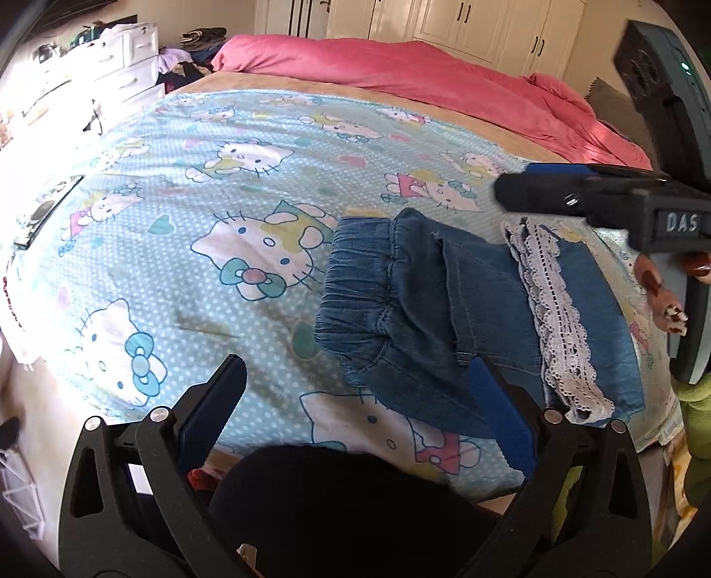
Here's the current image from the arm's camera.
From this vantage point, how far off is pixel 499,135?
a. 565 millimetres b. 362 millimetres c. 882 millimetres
a. 565 millimetres
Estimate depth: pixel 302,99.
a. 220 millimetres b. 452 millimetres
b. 452 millimetres
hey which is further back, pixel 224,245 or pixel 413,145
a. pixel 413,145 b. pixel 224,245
a. pixel 413,145
